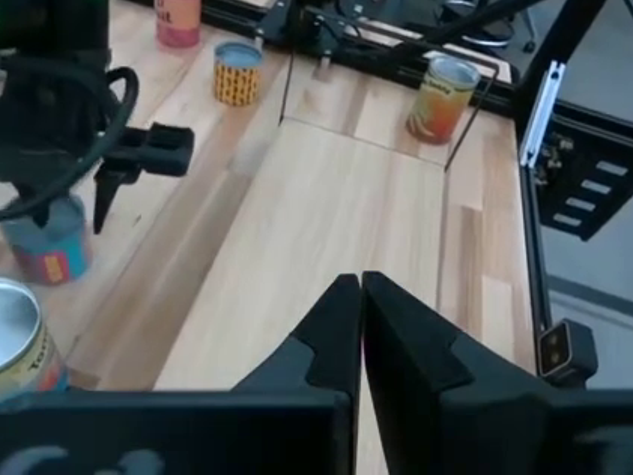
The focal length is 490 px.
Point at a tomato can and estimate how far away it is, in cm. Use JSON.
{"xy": [451, 77], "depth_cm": 61.0}
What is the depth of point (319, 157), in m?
0.539
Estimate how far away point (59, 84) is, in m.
0.295
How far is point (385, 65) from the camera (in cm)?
76.2
